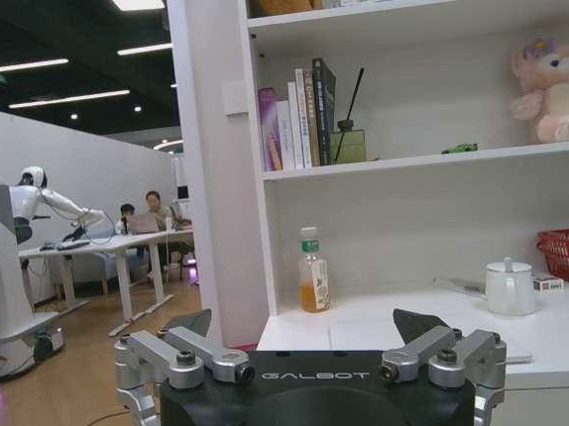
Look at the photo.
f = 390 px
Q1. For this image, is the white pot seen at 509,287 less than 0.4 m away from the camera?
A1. nope

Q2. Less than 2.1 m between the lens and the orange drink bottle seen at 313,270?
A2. yep

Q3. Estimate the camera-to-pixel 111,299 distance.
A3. approximately 4.29 m

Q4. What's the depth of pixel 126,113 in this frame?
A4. approximately 6.67 m

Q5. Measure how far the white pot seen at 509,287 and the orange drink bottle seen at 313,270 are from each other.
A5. approximately 0.41 m

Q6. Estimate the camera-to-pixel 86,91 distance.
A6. approximately 6.39 m

